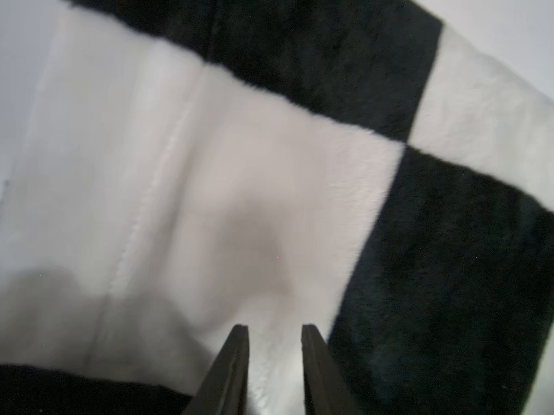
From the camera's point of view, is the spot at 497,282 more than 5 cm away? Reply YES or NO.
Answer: YES
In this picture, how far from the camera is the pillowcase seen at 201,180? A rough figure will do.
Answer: 10 cm
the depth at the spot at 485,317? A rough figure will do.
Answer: 13 cm
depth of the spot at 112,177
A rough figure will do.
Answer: 9 cm
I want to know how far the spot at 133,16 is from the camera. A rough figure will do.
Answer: 9 cm
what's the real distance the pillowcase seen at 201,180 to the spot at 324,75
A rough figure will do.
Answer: 7 cm
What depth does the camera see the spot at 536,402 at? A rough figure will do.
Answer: 15 cm
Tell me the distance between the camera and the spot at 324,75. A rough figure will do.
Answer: 11 cm
